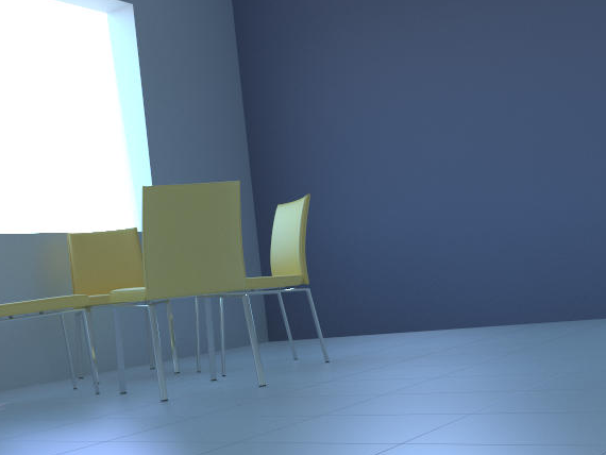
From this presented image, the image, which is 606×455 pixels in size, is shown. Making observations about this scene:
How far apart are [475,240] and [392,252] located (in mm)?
498

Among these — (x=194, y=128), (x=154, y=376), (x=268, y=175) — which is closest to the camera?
(x=154, y=376)

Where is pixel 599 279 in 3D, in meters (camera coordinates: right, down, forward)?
(1.49, 0.27, 4.91)

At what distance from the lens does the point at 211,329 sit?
354cm

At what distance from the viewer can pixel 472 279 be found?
5248 millimetres

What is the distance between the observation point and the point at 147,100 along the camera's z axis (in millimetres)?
5230

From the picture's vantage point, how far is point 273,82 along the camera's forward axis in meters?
5.92

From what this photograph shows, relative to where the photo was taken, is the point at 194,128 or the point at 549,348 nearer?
the point at 549,348

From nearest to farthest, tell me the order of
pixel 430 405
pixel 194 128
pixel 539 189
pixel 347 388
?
pixel 430 405
pixel 347 388
pixel 539 189
pixel 194 128

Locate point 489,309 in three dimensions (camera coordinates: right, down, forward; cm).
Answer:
(100, 45, 520)

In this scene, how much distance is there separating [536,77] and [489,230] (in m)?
0.83

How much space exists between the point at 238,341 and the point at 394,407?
3.41 m

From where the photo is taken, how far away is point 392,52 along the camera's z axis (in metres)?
5.50

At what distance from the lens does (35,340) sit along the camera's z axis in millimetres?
4299

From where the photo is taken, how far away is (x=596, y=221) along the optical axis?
16.1 ft

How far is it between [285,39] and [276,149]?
0.67 meters

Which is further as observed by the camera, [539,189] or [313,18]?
[313,18]

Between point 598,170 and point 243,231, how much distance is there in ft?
6.87

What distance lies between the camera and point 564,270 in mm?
4995

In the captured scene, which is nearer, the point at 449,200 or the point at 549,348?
the point at 549,348

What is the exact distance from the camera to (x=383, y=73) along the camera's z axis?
553 centimetres

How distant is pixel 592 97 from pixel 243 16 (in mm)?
2237

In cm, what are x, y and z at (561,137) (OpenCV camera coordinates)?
(132, -45, 500)
